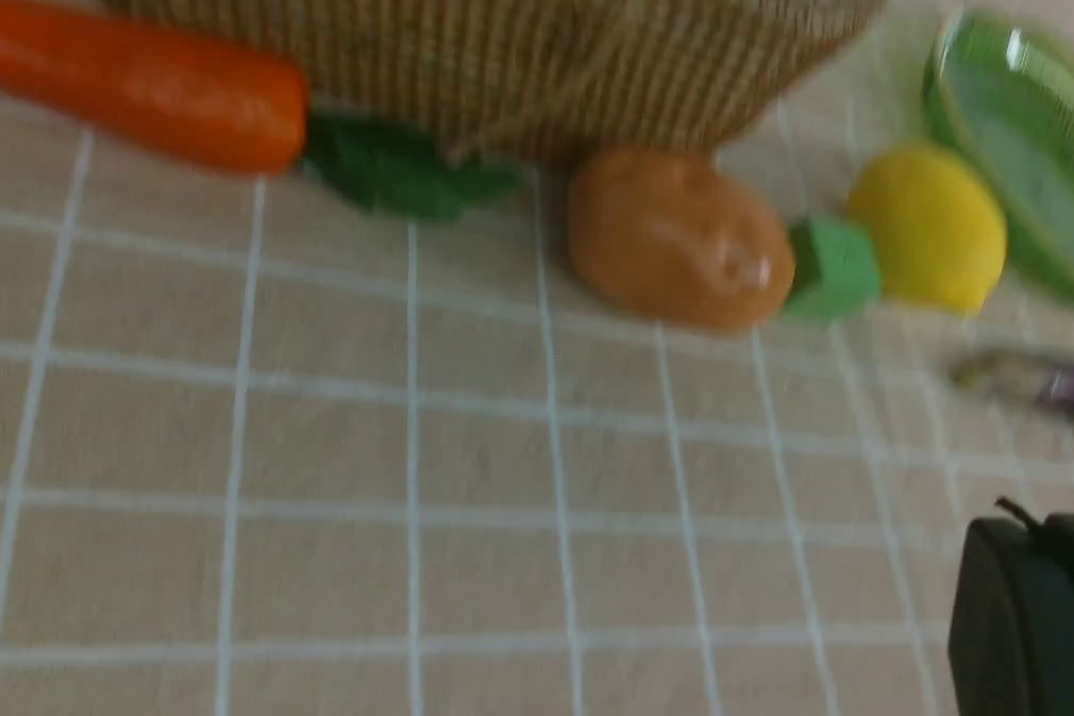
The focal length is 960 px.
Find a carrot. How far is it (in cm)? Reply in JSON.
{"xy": [200, 97], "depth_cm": 28.4}
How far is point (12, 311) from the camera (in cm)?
25.8
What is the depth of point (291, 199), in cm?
32.8
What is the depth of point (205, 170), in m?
0.31
